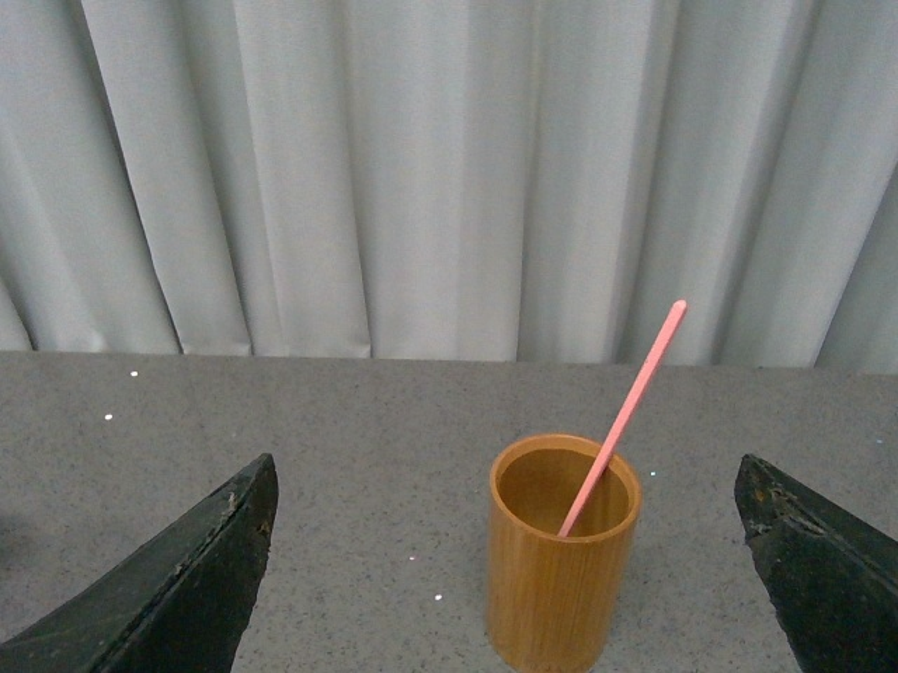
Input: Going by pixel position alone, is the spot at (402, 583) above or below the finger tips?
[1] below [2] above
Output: 1
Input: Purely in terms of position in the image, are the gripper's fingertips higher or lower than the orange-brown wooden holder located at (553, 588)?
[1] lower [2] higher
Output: 2
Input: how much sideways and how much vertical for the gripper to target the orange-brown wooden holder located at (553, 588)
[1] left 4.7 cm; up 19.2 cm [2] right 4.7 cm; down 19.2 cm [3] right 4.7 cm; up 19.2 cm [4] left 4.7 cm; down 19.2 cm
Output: 2
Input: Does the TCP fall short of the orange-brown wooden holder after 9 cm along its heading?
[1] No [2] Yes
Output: 2
